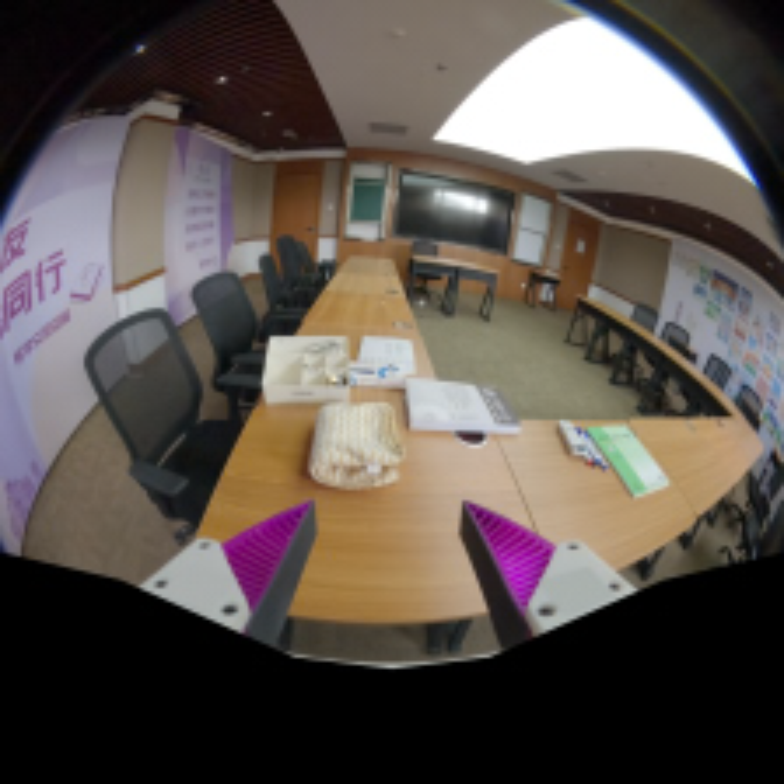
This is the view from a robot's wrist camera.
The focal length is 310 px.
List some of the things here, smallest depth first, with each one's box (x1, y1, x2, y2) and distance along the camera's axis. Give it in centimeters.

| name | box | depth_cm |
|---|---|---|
| pack of markers | [560, 420, 609, 469] | 67.7 |
| green and white book | [588, 427, 668, 497] | 69.9 |
| white thick book | [406, 378, 522, 434] | 75.7 |
| black mesh office chair | [84, 308, 242, 542] | 75.8 |
| white box | [262, 336, 350, 406] | 78.7 |
| black mesh office chair | [192, 273, 266, 420] | 132.7 |
| black mesh office chair | [259, 252, 308, 343] | 193.0 |
| black mesh office chair | [276, 234, 322, 304] | 243.1 |
| black mesh office chair | [298, 242, 336, 287] | 270.7 |
| black mesh office chair | [609, 304, 658, 385] | 294.2 |
| brown wooden door | [270, 161, 322, 259] | 445.1 |
| black mesh office chair | [410, 238, 448, 304] | 468.0 |
| large black television screen | [396, 172, 514, 252] | 487.6 |
| brown wooden door | [556, 210, 602, 312] | 545.4 |

